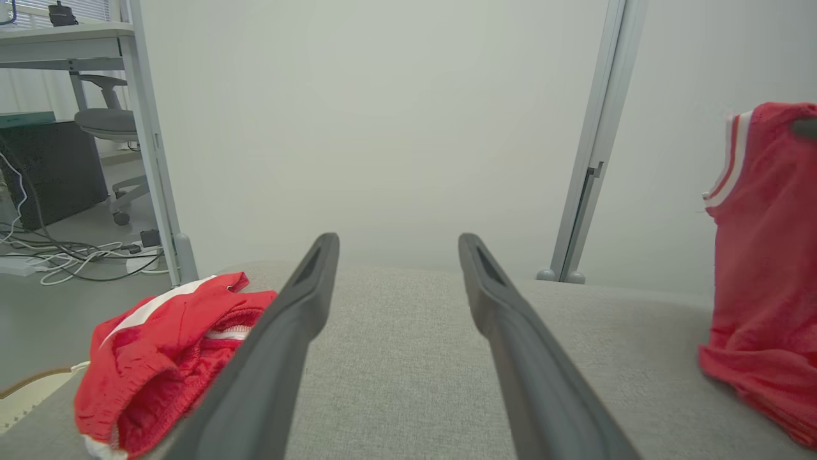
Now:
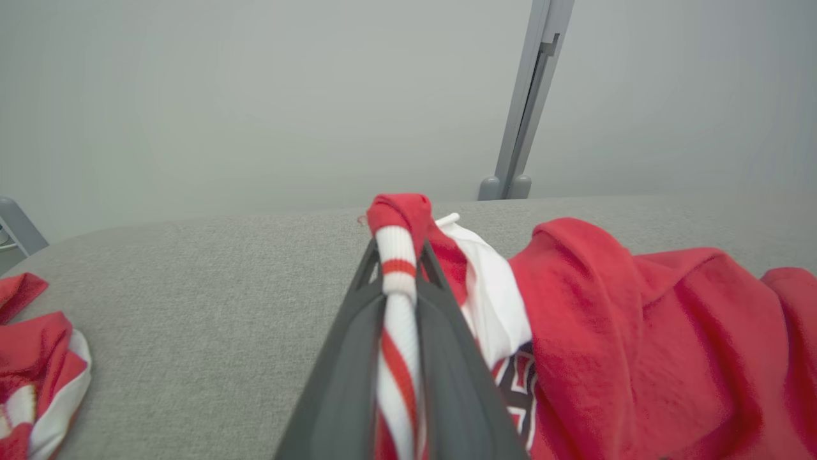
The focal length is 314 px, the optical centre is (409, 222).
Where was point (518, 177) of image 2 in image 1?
[572, 273]
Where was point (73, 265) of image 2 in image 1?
[261, 274]
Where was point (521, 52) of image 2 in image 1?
[572, 173]
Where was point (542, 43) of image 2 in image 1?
[589, 168]
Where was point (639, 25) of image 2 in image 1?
[673, 158]
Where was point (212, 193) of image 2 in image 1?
hidden
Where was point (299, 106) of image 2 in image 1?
[400, 198]
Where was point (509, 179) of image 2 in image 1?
[563, 273]
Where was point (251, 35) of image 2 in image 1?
[379, 151]
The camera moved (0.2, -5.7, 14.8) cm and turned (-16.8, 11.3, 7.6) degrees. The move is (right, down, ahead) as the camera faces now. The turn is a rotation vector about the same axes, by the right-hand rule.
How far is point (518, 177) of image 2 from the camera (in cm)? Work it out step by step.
Same point in image 1: (572, 273)
Lens distortion: small
Without the rotation = (572, 273) rotated by (16.8, -11.3, -7.6) degrees = (499, 163)
Parallax in x = 499 − 518 = -19 px
Pixels from centre = 499 − 409 = 90 px
Depth = (focal length × move right − pixels from centre × move ahead) ÷ parallax = (314 × 0.2 − 90 × 14.8) ÷ (-19) = (62.8 − 1332) ÷ (-19) = -1269.2 ÷ (-19) = 66.8 cm
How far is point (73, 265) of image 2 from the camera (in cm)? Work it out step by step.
Same point in image 1: (261, 274)
Lens distortion: too large to triangulate
Depth by eye ≈ 26.8 cm
